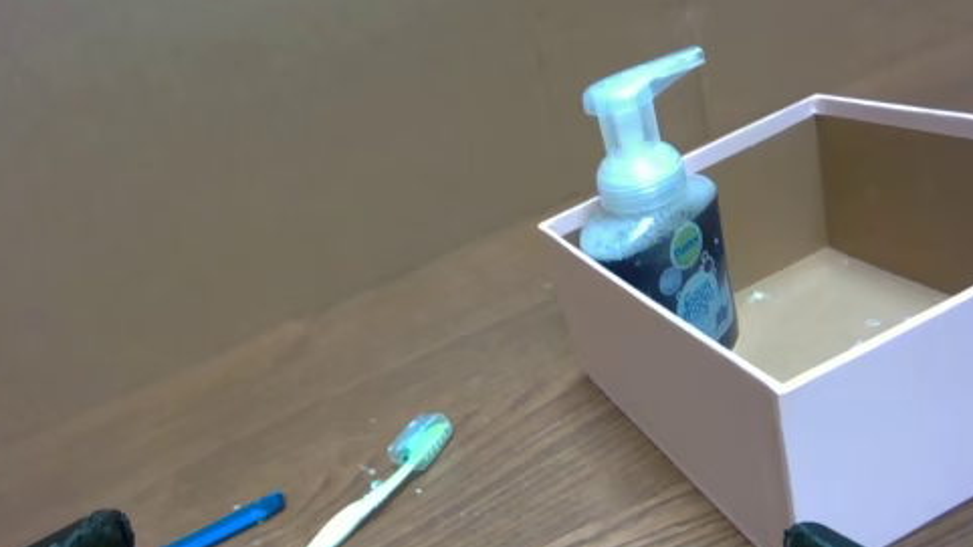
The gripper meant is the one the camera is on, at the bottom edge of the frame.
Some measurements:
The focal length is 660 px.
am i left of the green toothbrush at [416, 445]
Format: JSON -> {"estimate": false}
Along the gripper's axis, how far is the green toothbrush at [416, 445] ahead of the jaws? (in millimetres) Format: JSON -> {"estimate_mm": 240}
